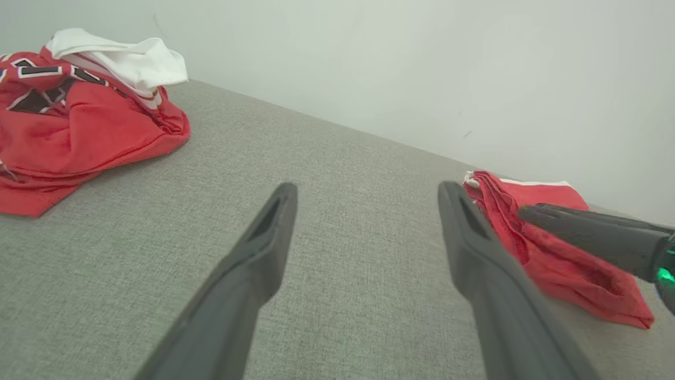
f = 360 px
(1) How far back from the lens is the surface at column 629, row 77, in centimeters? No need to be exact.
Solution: 59
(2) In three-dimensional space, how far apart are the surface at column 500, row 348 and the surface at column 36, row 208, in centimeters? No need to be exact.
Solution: 28
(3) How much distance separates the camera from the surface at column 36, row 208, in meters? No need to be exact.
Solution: 0.23
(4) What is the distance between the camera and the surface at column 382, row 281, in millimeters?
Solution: 262
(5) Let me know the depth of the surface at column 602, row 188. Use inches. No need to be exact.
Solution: 28
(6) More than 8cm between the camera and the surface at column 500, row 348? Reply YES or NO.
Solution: NO
